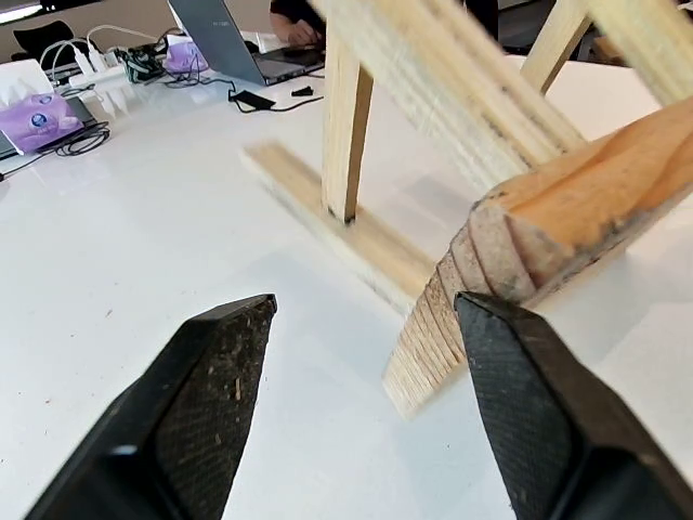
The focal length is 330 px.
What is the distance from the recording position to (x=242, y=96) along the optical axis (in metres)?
0.719

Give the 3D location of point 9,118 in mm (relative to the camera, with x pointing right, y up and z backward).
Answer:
(-619, 290, -571)

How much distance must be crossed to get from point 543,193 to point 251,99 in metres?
0.765

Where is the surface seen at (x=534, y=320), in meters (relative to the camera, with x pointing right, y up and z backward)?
(0.039, -0.008, -0.071)

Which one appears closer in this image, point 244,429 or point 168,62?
point 244,429

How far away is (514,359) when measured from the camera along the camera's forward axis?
2.61 inches

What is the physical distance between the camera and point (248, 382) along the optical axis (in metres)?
0.083

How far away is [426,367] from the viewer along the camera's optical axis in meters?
0.149

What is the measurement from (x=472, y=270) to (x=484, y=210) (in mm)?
20

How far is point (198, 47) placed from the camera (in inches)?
30.84

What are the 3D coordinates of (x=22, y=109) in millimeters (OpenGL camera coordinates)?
(-603, 309, -581)

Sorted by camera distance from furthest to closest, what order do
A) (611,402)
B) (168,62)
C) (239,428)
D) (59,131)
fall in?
(168,62), (59,131), (239,428), (611,402)

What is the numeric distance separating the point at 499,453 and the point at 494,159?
0.091m

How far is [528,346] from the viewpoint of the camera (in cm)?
6.4

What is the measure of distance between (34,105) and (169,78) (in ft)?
1.453

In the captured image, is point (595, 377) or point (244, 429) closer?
point (595, 377)

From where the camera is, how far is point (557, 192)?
8.7 centimetres

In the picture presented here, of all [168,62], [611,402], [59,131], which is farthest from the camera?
[168,62]

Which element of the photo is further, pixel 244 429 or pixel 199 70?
pixel 199 70

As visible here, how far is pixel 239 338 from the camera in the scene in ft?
0.257

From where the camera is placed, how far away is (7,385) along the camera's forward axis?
0.801 feet

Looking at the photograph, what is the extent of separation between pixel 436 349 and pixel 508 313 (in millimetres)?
67

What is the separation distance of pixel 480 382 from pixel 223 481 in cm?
6.3
